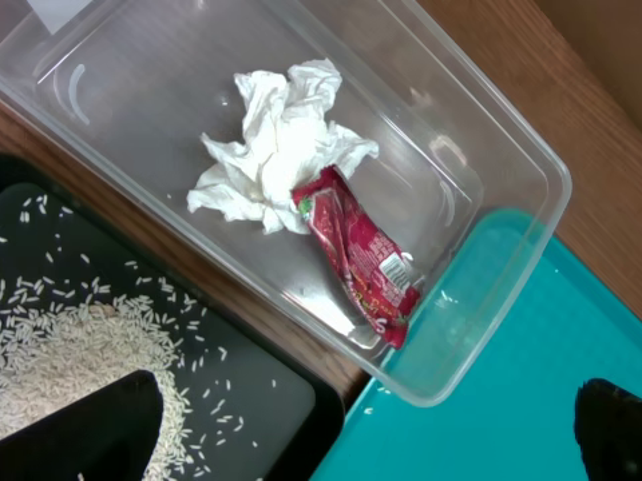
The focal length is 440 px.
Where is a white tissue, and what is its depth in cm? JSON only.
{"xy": [293, 144], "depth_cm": 27.5}
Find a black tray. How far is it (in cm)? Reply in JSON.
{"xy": [290, 413], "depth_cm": 31.6}
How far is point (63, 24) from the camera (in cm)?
25.6
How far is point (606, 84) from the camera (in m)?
0.453
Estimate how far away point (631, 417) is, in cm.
7.6
